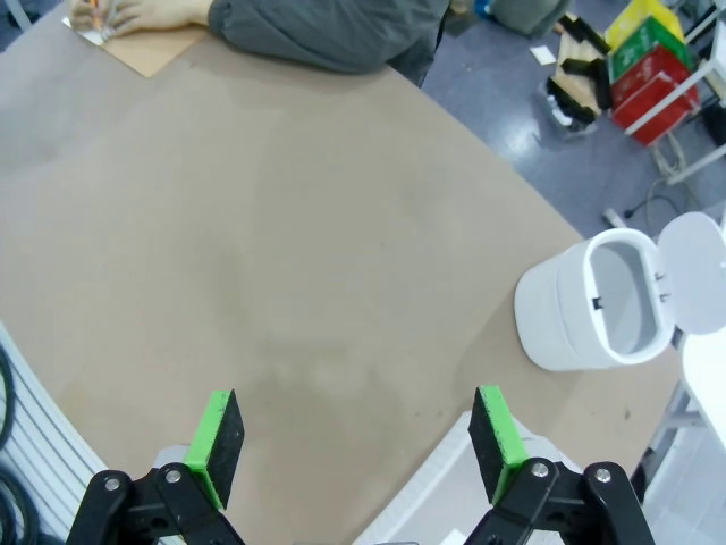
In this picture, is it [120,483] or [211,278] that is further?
[211,278]

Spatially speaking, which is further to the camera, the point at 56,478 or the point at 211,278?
the point at 56,478

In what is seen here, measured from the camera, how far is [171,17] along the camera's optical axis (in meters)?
0.446

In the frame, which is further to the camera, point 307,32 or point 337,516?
point 307,32

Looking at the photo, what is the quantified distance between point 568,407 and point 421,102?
17.04 inches

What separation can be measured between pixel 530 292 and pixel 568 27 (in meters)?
2.238

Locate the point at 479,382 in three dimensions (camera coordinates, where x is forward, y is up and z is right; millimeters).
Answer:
(438, -111, 129)

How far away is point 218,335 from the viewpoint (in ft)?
1.332

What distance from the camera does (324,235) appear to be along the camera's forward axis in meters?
0.446

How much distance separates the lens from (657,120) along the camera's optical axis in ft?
5.230

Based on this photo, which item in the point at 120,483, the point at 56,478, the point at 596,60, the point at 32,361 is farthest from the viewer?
the point at 596,60

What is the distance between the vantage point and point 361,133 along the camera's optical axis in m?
0.481

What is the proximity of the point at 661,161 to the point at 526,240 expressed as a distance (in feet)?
6.343

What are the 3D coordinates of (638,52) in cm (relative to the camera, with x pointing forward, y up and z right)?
(156.7, 120.0, 143.4)

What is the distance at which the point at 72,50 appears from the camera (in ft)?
1.467

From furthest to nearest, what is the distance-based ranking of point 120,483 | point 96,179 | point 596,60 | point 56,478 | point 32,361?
point 596,60, point 56,478, point 96,179, point 32,361, point 120,483

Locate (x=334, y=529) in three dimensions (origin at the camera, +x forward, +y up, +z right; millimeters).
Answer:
(380, -260, -31)

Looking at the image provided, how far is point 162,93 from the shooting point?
0.453m

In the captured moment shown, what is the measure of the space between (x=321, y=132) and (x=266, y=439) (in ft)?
1.162

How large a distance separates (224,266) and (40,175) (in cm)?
29.8

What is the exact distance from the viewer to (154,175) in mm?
430

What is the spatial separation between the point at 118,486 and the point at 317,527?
36.4 centimetres

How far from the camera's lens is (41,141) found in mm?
413
